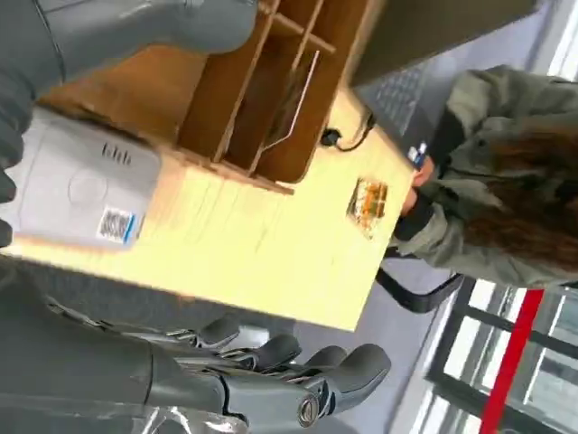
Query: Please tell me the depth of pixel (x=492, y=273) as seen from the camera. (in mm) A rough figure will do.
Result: ~873 mm
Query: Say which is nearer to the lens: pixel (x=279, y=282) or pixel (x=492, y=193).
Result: pixel (x=279, y=282)
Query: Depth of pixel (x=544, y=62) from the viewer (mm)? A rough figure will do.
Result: ~3462 mm
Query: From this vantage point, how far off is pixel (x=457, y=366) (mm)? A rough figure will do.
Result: ~3341 mm
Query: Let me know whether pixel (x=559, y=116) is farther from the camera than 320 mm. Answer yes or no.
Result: yes
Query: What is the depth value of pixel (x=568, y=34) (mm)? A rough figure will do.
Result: ~3575 mm
